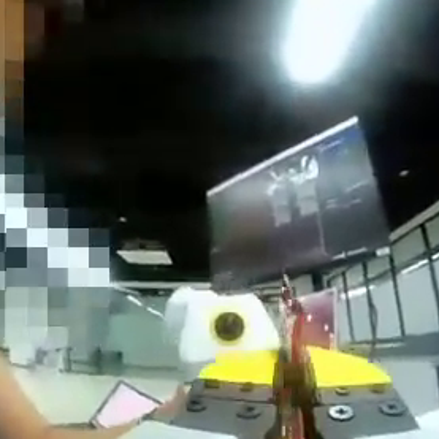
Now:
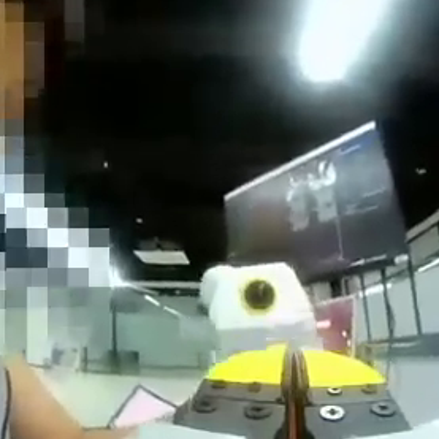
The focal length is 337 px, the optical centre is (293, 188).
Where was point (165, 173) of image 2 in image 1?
[149, 171]
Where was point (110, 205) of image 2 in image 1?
[91, 204]
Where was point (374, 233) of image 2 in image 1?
[356, 227]
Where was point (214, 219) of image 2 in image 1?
[197, 217]
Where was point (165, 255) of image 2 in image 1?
[148, 255]
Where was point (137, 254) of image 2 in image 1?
[120, 254]
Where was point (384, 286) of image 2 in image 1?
[367, 287]
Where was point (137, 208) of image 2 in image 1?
[120, 207]
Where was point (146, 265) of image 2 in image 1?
[129, 265]
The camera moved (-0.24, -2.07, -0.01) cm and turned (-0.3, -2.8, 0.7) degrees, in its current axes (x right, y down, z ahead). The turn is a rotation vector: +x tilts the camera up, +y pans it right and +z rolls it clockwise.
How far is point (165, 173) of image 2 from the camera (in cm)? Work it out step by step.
Same point in image 1: (149, 171)
Lens distortion: too large to triangulate
Depth ≈ 297.8 cm
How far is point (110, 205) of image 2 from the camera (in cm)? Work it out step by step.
Same point in image 1: (91, 204)
Lens distortion: too large to triangulate
Depth ≈ 333.4 cm
